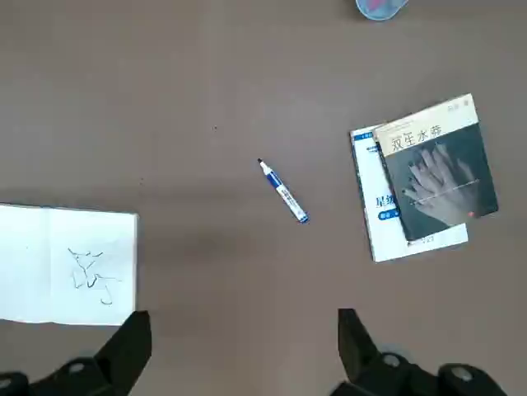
Operator: Approach-axis distance from fingertips to the marker at (269, 173), please.
A) 0.401 m B) 0.796 m
Robot: A
Operator: need the TCP aimed at the marker at (269, 173), camera frame up or down?
A) down B) up
Robot: B
Operator: Which way should the end effector shift to line up with the marker at (269, 173), left or right?
A) right B) left
Robot: A
